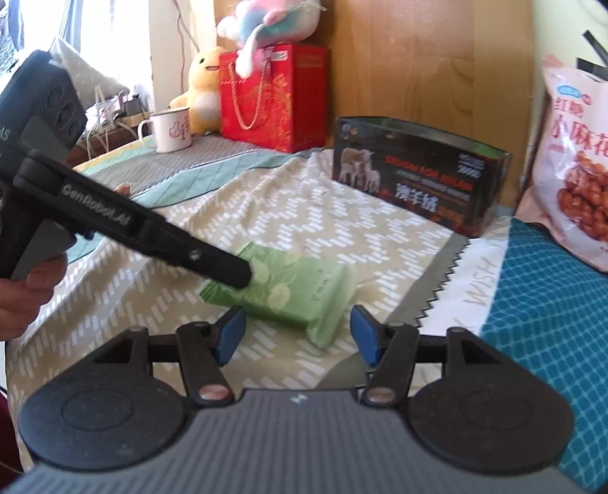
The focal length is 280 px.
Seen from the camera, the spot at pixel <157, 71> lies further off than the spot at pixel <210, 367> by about 60 centimeters.
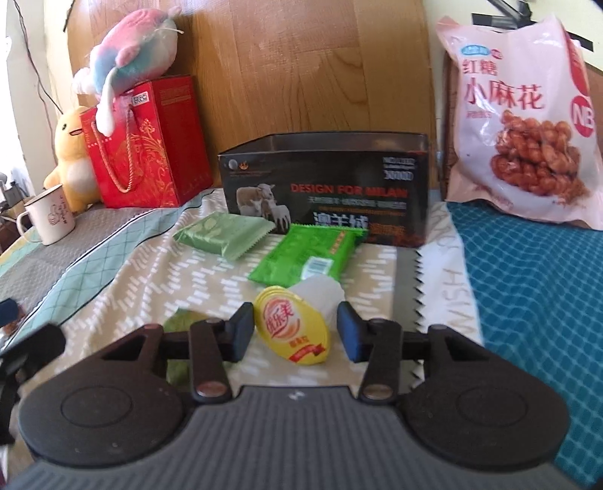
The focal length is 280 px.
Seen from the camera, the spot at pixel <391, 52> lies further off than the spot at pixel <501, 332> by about 15 centimeters.
